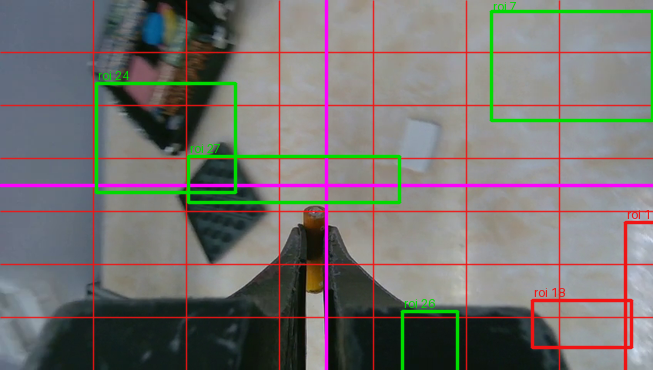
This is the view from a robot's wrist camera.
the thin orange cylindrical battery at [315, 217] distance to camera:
5.3 inches
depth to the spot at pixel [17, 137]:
23.2 inches
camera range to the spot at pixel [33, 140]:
24.0 inches
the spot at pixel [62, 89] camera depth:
25.3 inches
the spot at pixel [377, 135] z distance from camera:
14.3 inches
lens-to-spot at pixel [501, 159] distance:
11.9 inches
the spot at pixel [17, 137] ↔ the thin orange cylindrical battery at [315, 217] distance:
28.3 inches
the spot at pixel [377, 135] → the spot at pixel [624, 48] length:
8.4 inches
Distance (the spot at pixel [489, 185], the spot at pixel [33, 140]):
29.9 inches
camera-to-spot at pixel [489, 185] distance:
12.1 inches
